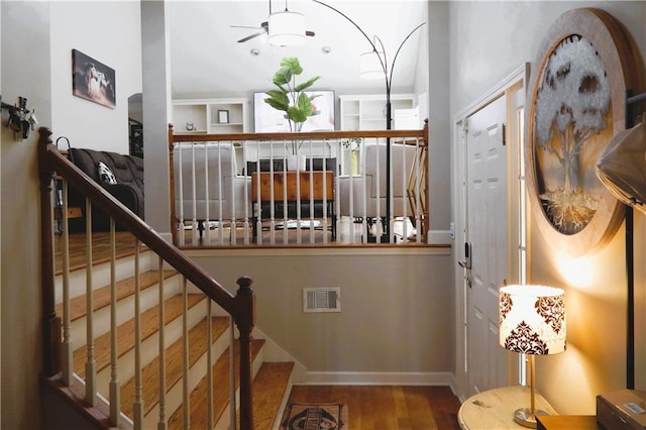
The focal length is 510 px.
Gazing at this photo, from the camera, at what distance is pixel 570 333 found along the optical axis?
1.93 m

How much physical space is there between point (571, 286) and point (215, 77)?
28.4 feet

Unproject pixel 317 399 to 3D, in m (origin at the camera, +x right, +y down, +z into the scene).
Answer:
(-0.04, 1.44, 4.00)

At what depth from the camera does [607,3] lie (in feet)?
5.31

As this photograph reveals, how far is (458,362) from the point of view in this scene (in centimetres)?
394

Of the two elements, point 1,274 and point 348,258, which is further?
point 348,258

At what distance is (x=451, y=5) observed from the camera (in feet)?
12.8

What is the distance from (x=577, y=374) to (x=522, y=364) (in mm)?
733

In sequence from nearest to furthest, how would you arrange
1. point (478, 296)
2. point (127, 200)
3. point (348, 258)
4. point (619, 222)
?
point (619, 222), point (478, 296), point (348, 258), point (127, 200)

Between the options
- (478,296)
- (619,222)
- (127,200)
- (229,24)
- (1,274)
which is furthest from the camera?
(229,24)

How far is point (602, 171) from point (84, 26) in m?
6.60

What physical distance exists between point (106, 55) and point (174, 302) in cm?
450

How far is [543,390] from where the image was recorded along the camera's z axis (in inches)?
87.4

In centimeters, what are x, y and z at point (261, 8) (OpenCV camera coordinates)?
(-97, -328, 812)

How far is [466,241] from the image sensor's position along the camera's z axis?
3.61 m

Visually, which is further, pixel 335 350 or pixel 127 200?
pixel 127 200

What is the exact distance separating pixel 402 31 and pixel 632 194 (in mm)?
7977

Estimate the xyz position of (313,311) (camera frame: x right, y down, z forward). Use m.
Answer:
(-0.08, 0.80, 4.24)

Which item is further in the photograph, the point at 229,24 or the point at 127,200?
the point at 229,24

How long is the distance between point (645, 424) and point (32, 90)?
7.93ft

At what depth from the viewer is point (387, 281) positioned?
419cm

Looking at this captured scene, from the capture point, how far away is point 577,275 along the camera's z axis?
6.09 feet

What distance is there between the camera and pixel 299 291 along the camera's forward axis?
4.23 m
